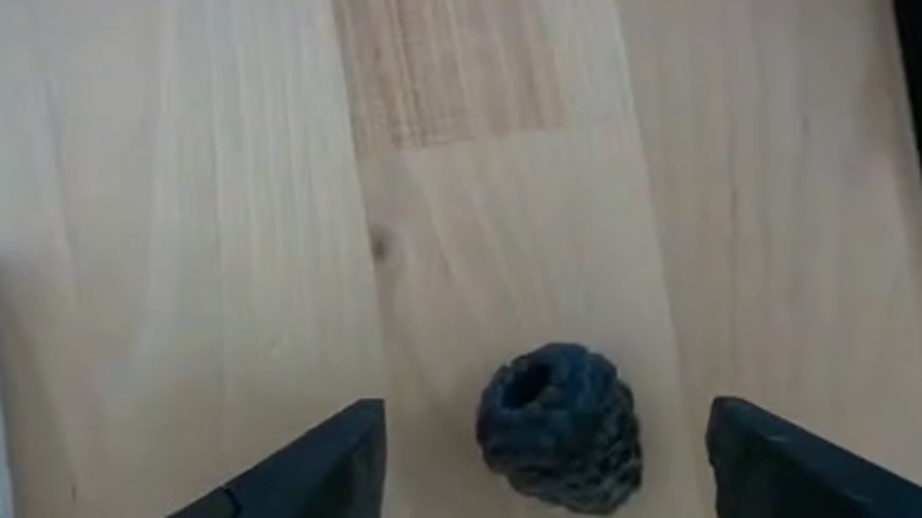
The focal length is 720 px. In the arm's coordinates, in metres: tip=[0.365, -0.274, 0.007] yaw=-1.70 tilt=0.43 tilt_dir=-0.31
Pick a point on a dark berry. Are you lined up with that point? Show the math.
Dark berry: pixel (561, 428)
Spot straight below the gripper: (529, 433)
Error right in the picture: about 0.003 m
Error up in the picture: about 0.001 m
Picture right, in the arm's axes = (cos(yaw), sin(yaw)) = (cos(-1.70), sin(-1.70)) = (-0.129, -0.992)
Picture up, in the arm's axes = (-sin(yaw), cos(yaw)) = (0.992, -0.129)
Move = error right * picture right + error up * picture up = 0.003 * (-0.129, -0.992) + 0.001 * (0.992, -0.129) = (0.001, -0.003) m
New position = tip + move = (0.365, -0.274) + (0.001, -0.003) = (0.366, -0.277) m
Length of the move = sqrt(0.001^2 + (-0.003)^2) = 0.003 m
Lined up (within 0.02 m)? 0.003 < 0.02, so yes
